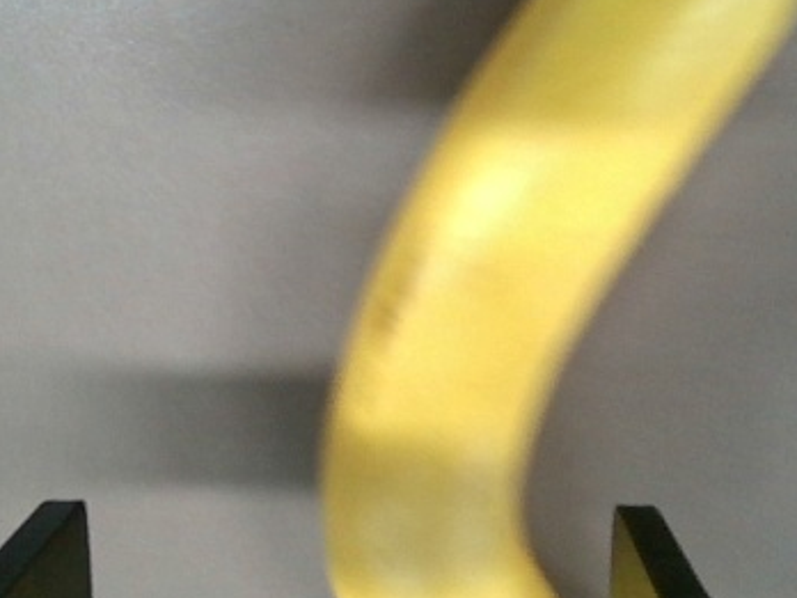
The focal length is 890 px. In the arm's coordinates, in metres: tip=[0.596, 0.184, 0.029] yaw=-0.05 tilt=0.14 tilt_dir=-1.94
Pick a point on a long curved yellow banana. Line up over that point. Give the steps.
Long curved yellow banana: at (656, 19)
Going straight down, the gripper lands at: (350, 551)
Error right in the image ≈ 0.050 m
Error up in the image ≈ 0.097 m
Image right, in the arm's axes = (cos(yaw), sin(yaw)) = (cos(-0.05), sin(-0.05)) = (0.999, -0.050)
Image up, in the arm's axes = (-sin(yaw), cos(yaw)) = (0.050, 0.999)
Move = error right * image right + error up * image up = 0.050 * (0.999, -0.050) + 0.097 * (0.050, 0.999) = (0.055, 0.094) m
Goal = tip + move = (0.596, 0.184) + (0.055, 0.094) = (0.651, 0.278) m
Distance to move = sqrt(0.055^2 + 0.094^2) = 0.109 m
Lined up to begin with (within 0.02 m)? 0.109 >= 0.02, so no
